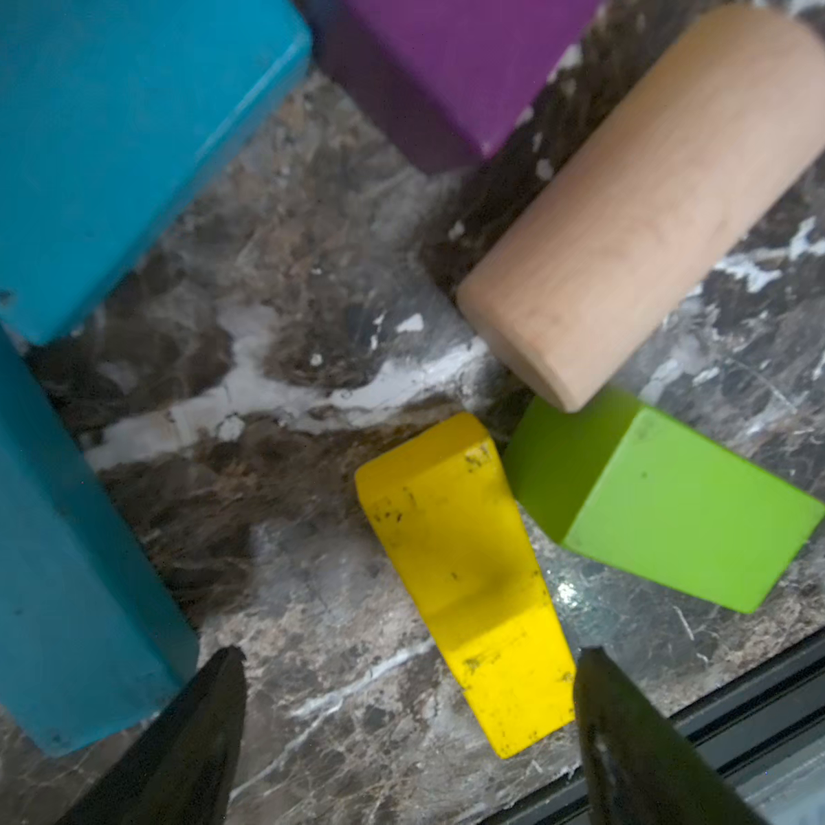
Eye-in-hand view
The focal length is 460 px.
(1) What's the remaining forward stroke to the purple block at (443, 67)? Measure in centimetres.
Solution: Roughly 0.6 cm
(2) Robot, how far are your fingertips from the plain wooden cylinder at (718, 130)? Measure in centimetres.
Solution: Roughly 10.4 cm
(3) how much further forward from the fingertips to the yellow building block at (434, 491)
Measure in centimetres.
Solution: Roughly 1.5 cm
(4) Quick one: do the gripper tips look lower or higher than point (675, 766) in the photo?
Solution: Higher
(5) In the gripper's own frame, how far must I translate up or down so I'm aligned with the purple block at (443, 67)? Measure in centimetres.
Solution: Up by 9.8 cm
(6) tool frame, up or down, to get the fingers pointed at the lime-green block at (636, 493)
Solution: Up
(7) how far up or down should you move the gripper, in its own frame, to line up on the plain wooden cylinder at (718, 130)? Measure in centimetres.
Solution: Up by 9.2 cm
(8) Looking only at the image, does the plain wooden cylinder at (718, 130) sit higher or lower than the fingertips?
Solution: Higher
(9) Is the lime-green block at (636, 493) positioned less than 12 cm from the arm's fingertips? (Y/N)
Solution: Y
